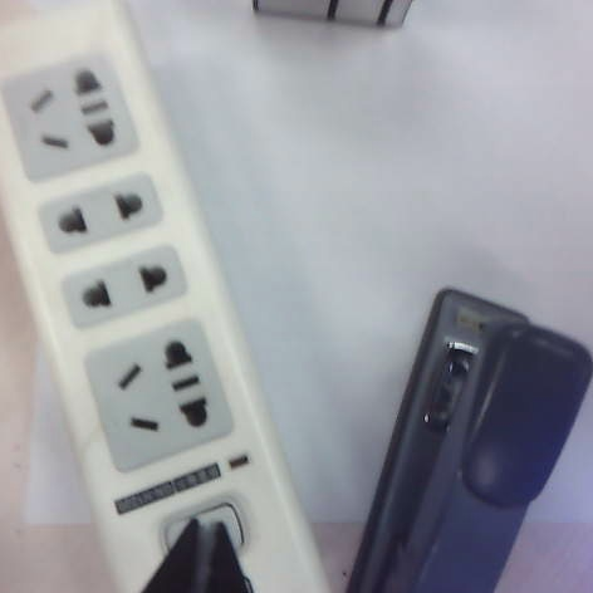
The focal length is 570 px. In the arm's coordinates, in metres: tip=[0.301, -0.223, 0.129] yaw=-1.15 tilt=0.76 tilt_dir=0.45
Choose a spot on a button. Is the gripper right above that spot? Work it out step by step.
Button: at (221, 511)
Where the gripper would land: (232, 499)
Offset right in the picture ≈ -0.003 m
Offset up in the picture ≈ -0.003 m
Picture right, in the arm's axes = (cos(yaw), sin(yaw)) = (cos(-1.15), sin(-1.15)) = (0.408, -0.913)
Picture up, in the arm's axes = (-sin(yaw), cos(yaw)) = (0.913, 0.408)
Move = offset right * picture right + offset up * picture up = -0.003 * (0.408, -0.913) + (-0.003) * (0.913, 0.408) = (-0.004, 0.002) m
New position = tip + move = (0.301, -0.223) + (-0.004, 0.002) = (0.297, -0.221) m
Length of the move = sqrt((-0.004)^2 + 0.002^2) = 0.004 m
Lined up (within 0.02 m)? 0.004 < 0.02, so yes
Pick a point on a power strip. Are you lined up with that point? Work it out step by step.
Power strip: at (174, 440)
Where the gripper would land: (232, 499)
Offset right in the picture ≈ -0.017 m
Offset up in the picture ≈ 0.015 m
Picture right, in the arm's axes = (cos(yaw), sin(yaw)) = (cos(-1.15), sin(-1.15)) = (0.408, -0.913)
Picture up, in the arm's axes = (-sin(yaw), cos(yaw)) = (0.913, 0.408)
Move = offset right * picture right + offset up * picture up = -0.017 * (0.408, -0.913) + 0.015 * (0.913, 0.408) = (0.007, 0.022) m
New position = tip + move = (0.301, -0.223) + (0.007, 0.022) = (0.308, -0.201) m
Length of the move = sqrt(0.007^2 + 0.022^2) = 0.023 m
Lined up (within 0.02 m)? 0.023 >= 0.02, so no
